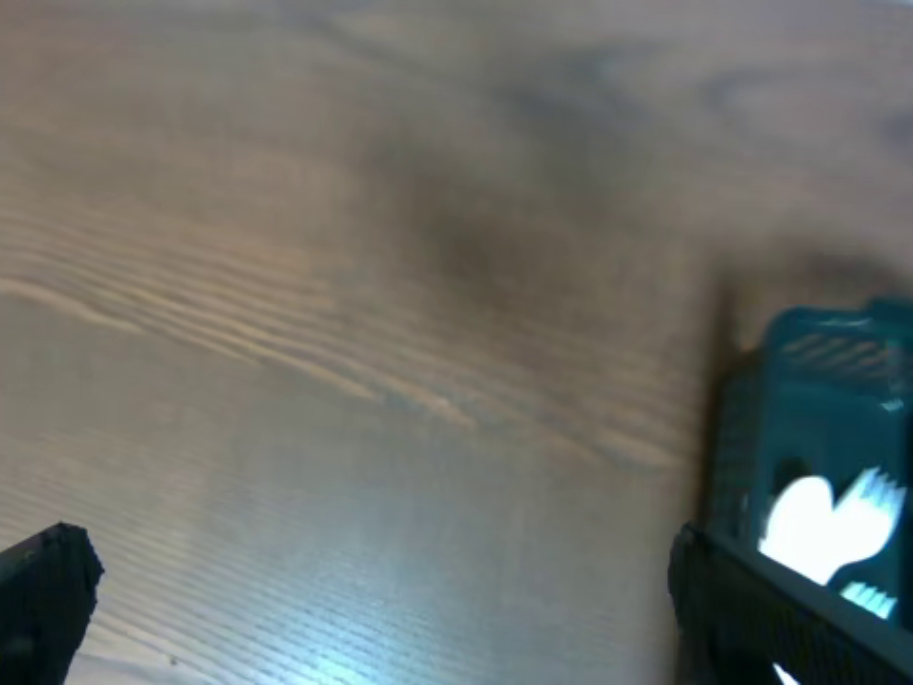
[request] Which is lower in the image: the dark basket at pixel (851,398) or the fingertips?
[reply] The fingertips.
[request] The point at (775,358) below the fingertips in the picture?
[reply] No.
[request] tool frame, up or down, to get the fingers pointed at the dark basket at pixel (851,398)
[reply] Down.
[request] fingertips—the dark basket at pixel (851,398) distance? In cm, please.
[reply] Approx. 36.8 centimeters.
